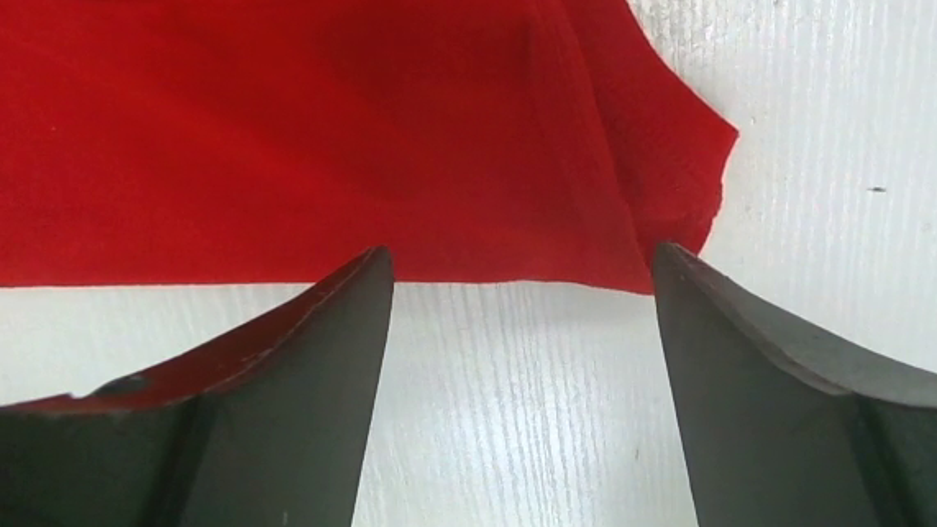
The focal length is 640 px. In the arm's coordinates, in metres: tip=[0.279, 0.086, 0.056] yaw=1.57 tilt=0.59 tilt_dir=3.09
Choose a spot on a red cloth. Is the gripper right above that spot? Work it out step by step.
Red cloth: at (315, 22)
Where the gripper would land: (519, 219)
Gap right in the picture ~ -0.050 m
Gap up in the picture ~ 0.054 m
Picture right, in the arm's axes = (cos(yaw), sin(yaw)) = (cos(1.57), sin(1.57)) = (0.001, 1.000)
Picture up, in the arm's axes = (-sin(yaw), cos(yaw)) = (-1.000, 0.001)
Move = gap right * picture right + gap up * picture up = -0.050 * (0.001, 1.000) + 0.054 * (-1.000, 0.001) = (-0.054, -0.050) m
New position = tip + move = (0.279, 0.086) + (-0.054, -0.050) = (0.225, 0.036) m
Distance to move = sqrt((-0.054)**2 + (-0.050)**2) = 0.074 m
Lined up (within 0.02 m)? 0.074 >= 0.02, so no
